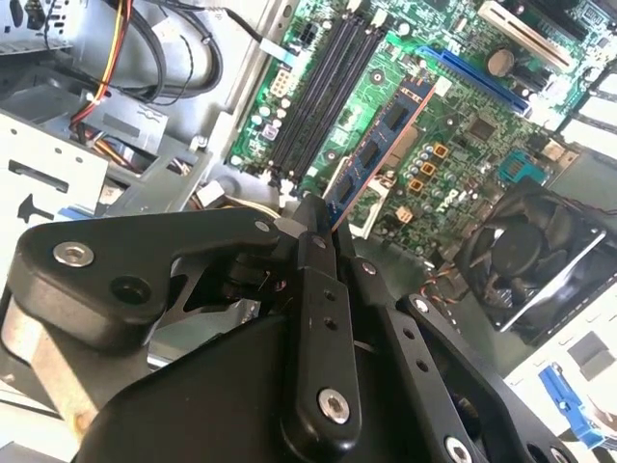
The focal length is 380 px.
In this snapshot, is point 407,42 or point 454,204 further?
point 454,204

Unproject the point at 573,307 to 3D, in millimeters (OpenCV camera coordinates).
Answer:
(168, 48, 240)

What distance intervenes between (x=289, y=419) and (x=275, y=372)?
12 mm

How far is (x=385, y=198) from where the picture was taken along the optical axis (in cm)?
36.0

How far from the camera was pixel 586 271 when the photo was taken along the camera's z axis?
0.237 meters

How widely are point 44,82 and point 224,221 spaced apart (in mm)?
252

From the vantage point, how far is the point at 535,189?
0.285 meters

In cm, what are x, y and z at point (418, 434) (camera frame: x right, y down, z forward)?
(1.9, 3.5, 6.5)

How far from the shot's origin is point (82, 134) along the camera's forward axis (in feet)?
0.920

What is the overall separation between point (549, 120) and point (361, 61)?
175 mm

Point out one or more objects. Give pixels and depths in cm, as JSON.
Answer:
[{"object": "ram", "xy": [378, 155], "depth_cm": 13.1}]

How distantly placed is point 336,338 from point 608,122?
12.90 inches

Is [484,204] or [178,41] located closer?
[178,41]

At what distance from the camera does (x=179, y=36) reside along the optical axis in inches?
11.70

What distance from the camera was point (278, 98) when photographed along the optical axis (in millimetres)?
312

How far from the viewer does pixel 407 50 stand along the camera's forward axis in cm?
29.8

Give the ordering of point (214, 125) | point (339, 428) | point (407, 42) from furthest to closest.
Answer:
1. point (214, 125)
2. point (407, 42)
3. point (339, 428)

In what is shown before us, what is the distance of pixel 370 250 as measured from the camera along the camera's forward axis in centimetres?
37.2
